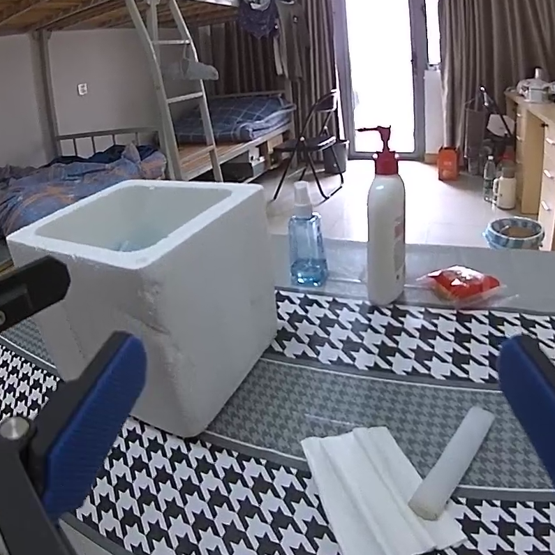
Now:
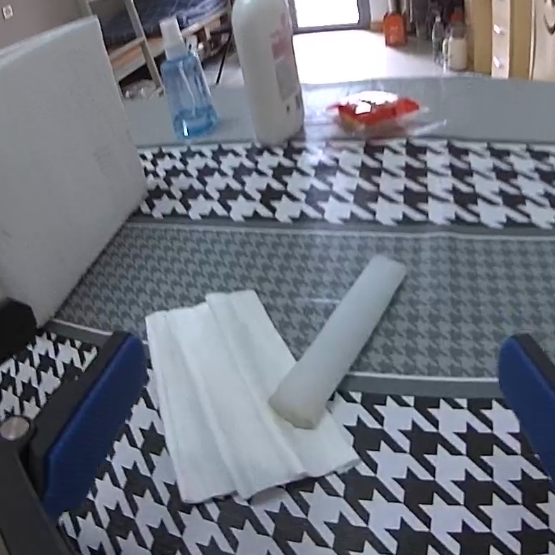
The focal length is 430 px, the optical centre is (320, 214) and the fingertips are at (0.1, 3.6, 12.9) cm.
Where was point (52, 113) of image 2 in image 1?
[228, 267]
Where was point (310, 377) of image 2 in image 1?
[434, 489]
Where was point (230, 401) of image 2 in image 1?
[379, 503]
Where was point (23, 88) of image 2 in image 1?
[211, 244]
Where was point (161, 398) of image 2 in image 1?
[323, 500]
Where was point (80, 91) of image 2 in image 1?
[246, 248]
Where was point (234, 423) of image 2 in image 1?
[384, 517]
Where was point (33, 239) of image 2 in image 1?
[207, 369]
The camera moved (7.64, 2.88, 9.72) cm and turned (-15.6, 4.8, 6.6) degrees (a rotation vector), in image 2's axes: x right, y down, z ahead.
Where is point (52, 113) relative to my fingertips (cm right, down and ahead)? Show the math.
Same point in image 1: (228, 267)
Lens distortion: too large to triangulate
Estimated depth ≈ 23.8 cm
Right of the camera ≈ -17.8 cm
Down from the camera ≈ -6.7 cm
Offset = (right, down, depth) − fingertips = (-17.8, -6.7, 23.8) − (0.1, 3.6, 12.9) = (-17.9, -10.3, 10.9) cm
Between the fingers? no
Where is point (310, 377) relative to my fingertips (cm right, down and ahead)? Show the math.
Same point in image 1: (434, 489)
Lens distortion: too large to triangulate
Estimated depth ≈ 18.6 cm
Right of the camera ≈ -0.5 cm
Down from the camera ≈ 7.5 cm
Offset = (right, down, depth) − fingertips = (-0.5, 7.5, 18.6) − (0.1, 3.6, 12.9) = (-0.6, 3.9, 5.7) cm
Between the fingers? no
